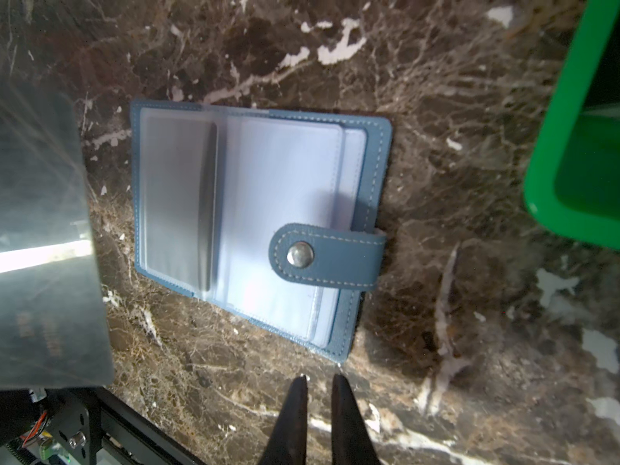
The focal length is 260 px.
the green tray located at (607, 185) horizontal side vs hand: right
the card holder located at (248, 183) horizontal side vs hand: left
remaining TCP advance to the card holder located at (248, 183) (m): 0.07
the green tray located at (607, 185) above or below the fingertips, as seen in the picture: above
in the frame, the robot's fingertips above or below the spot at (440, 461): above
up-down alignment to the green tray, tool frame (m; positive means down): -0.07
